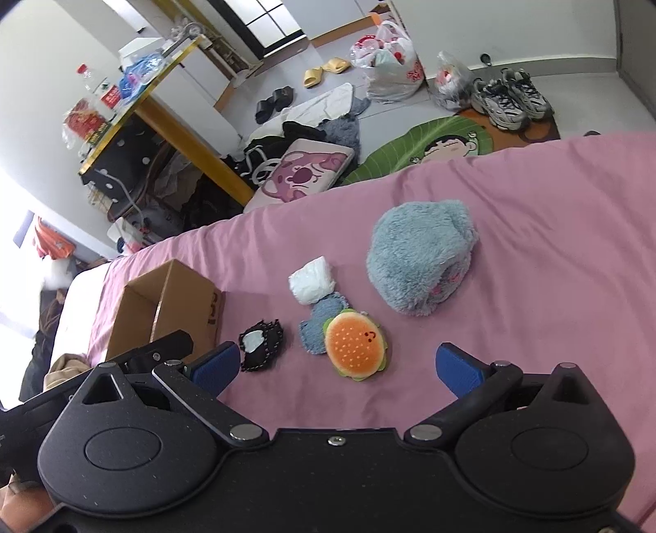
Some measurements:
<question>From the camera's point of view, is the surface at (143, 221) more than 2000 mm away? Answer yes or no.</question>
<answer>no</answer>
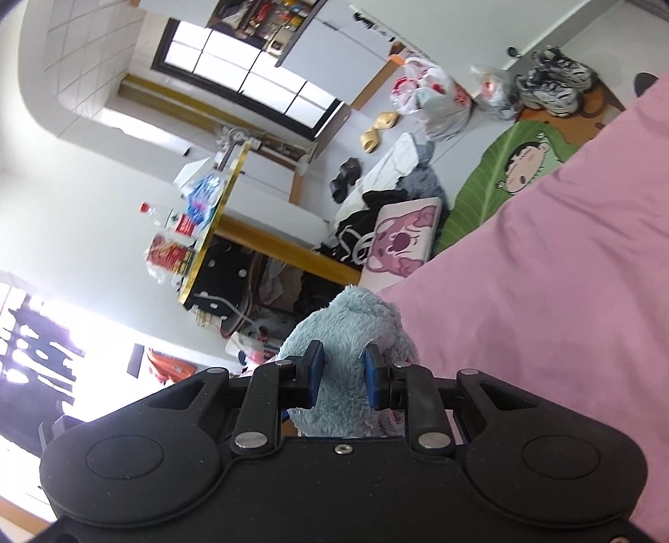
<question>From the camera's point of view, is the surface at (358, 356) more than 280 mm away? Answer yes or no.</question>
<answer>no</answer>
